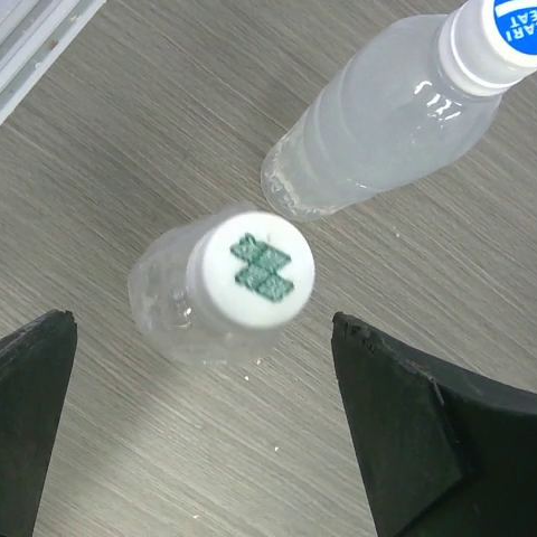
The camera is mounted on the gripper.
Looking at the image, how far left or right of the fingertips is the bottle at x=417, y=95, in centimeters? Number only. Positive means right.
7.9
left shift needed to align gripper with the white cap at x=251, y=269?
Nope
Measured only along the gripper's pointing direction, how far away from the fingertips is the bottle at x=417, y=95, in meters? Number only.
0.069
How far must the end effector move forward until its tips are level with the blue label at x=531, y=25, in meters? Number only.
0.055
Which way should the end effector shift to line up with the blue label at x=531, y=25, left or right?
right
